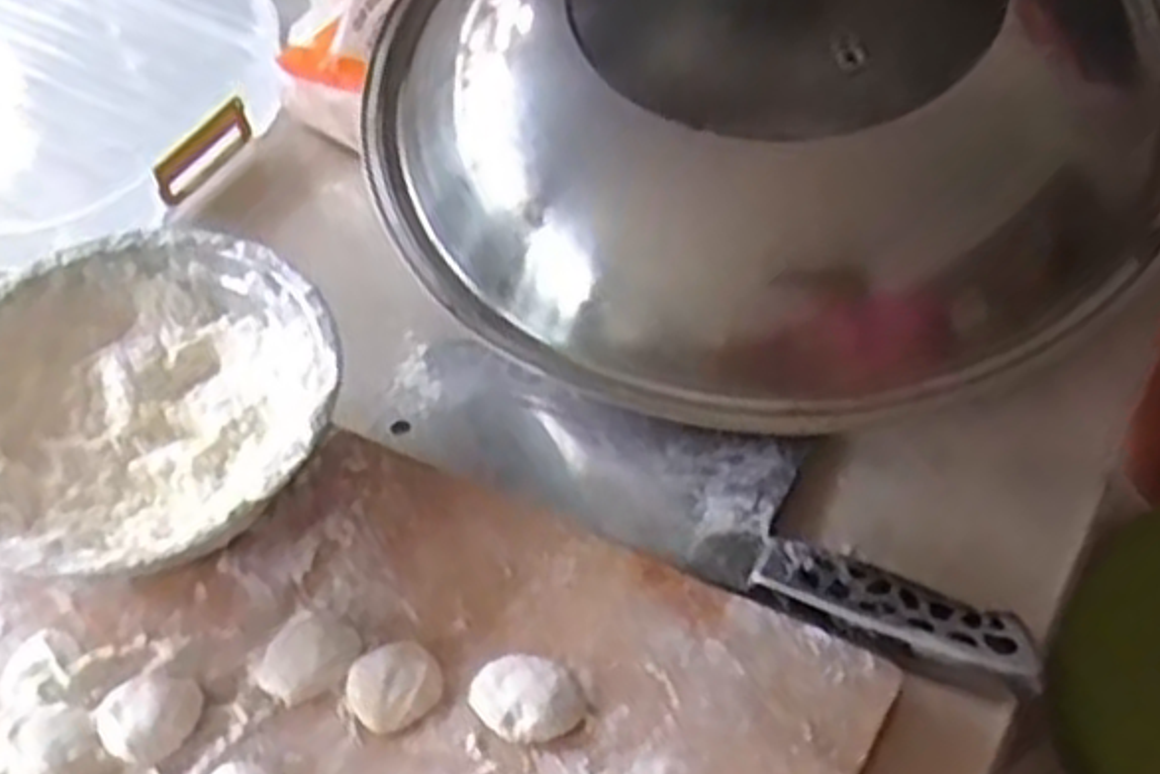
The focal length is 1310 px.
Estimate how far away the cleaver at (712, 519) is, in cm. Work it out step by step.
Endpoints: (393, 379), (1043, 662)
Real size ~ 28.7 cm
Size in the image = sqrt((1043 - 393)**2 + (662 - 379)**2) = 709 px
Distance from the camera = focal length * real size / size in the image = 1310 * 28.7 / 709 = 53.0 cm
